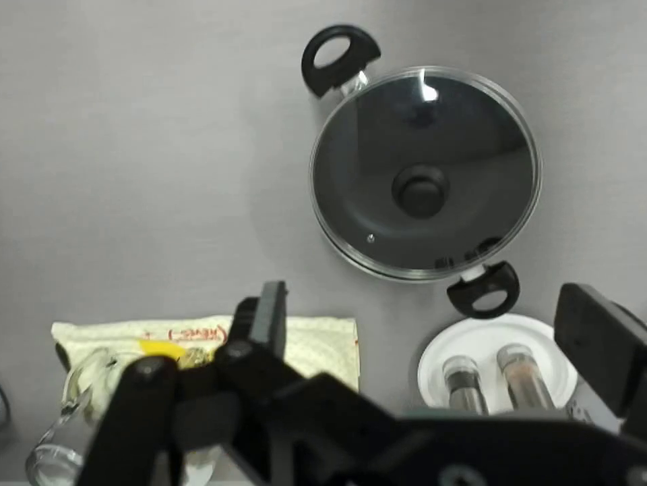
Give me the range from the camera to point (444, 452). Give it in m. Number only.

0.077

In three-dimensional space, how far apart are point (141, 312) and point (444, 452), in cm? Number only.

81.3

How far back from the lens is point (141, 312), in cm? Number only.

82.0

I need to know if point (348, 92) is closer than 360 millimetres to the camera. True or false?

False.

